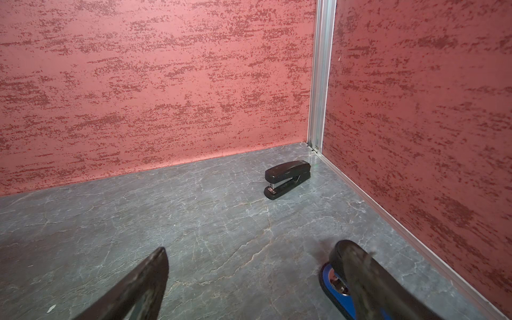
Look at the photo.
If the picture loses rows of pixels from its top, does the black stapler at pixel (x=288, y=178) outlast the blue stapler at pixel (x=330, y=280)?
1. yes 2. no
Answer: 2
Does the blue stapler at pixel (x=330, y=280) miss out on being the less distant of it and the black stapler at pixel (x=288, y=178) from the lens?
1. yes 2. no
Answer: 2
